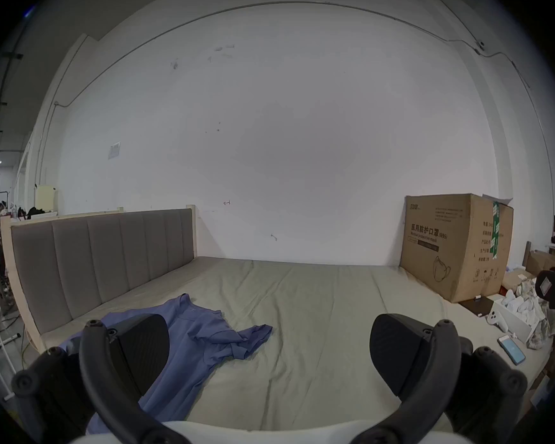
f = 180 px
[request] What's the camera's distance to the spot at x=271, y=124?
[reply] 1164mm
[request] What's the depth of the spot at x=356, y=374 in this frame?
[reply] 300mm
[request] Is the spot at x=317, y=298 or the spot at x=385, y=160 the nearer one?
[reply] the spot at x=317, y=298
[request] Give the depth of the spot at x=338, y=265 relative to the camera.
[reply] 1151mm
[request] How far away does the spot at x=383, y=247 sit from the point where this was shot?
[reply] 1144mm
